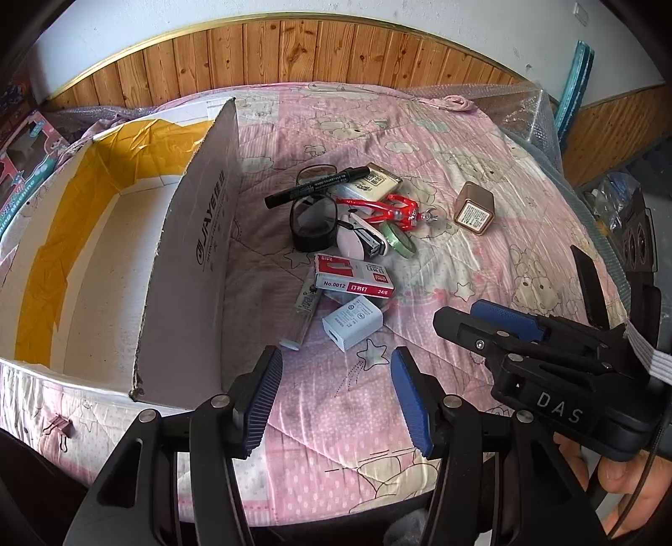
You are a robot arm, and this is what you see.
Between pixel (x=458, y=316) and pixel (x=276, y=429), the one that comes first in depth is pixel (x=458, y=316).
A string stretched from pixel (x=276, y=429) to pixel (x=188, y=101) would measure 29.0 inches.
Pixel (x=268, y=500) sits 5.7 inches from the camera.
